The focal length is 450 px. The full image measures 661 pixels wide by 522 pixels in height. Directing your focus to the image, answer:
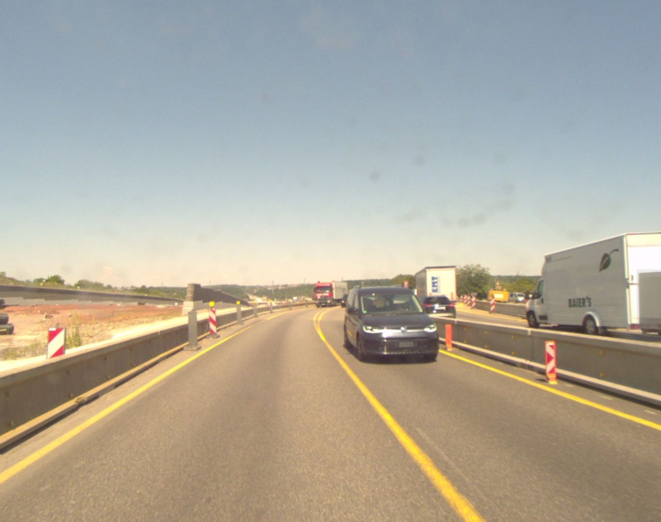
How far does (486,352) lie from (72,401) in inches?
337

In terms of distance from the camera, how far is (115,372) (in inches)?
311

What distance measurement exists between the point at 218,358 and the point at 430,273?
102 ft

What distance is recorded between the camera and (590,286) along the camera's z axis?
1562 cm

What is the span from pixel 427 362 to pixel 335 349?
3.50 metres

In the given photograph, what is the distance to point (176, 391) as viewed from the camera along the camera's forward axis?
26.1 ft

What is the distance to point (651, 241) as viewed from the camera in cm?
1318

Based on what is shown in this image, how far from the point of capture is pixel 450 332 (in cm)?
1272

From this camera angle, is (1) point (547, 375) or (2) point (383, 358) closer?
(1) point (547, 375)

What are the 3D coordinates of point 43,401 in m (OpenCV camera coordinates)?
(-3.70, 1.79, 5.28)

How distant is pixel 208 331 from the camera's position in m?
19.1

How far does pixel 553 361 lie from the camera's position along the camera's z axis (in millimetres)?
7824

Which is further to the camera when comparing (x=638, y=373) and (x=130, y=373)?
(x=130, y=373)

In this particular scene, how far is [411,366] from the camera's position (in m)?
10.6

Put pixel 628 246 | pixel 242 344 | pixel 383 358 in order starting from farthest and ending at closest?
pixel 242 344 → pixel 628 246 → pixel 383 358

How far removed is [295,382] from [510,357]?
182 inches

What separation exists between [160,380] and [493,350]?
24.5 ft

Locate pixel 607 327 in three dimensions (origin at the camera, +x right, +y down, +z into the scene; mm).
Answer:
(8119, 2049, 14597)

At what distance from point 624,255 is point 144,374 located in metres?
13.5

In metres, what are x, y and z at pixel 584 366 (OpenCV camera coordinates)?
(3.92, 1.69, 7.61)

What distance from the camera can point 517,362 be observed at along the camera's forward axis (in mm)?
9666

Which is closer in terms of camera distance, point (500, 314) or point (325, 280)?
point (500, 314)

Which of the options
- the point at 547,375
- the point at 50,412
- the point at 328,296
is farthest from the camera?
the point at 328,296
